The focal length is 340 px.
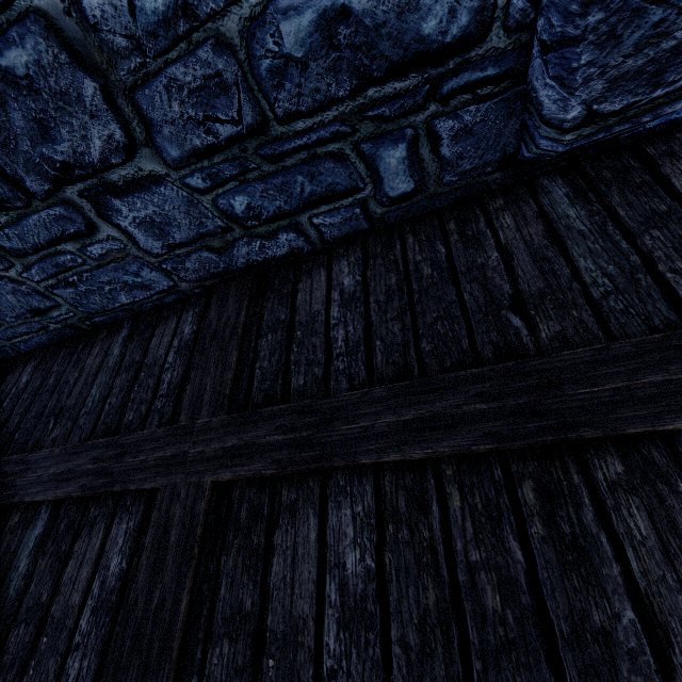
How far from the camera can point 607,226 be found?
1.47m

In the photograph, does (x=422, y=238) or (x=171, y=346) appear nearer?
(x=422, y=238)

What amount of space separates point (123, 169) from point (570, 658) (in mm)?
2577

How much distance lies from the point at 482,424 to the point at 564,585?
0.48 m

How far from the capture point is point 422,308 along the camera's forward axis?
1633 millimetres

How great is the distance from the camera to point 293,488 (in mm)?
1419

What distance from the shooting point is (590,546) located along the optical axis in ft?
3.18

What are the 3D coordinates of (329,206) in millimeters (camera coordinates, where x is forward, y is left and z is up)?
(1944, 64, 769)

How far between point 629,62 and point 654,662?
5.94ft

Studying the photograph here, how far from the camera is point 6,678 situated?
1496mm

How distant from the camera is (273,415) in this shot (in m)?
1.62

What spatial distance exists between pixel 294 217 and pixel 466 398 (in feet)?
4.59

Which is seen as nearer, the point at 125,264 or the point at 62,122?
the point at 62,122

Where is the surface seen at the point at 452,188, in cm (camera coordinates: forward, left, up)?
(185, -61, 83)

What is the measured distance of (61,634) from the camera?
1.50 m

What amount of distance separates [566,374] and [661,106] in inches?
44.1

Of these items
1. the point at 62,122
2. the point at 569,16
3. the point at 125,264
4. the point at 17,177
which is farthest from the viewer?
the point at 125,264

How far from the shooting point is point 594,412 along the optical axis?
1.10m

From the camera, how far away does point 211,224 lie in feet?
6.71

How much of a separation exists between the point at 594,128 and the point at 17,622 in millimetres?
3393

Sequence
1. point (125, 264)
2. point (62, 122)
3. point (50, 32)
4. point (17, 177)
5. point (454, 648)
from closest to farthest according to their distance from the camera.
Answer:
point (454, 648) → point (50, 32) → point (62, 122) → point (17, 177) → point (125, 264)

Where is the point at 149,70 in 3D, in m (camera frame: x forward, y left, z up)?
(1.42, 0.80, 1.12)
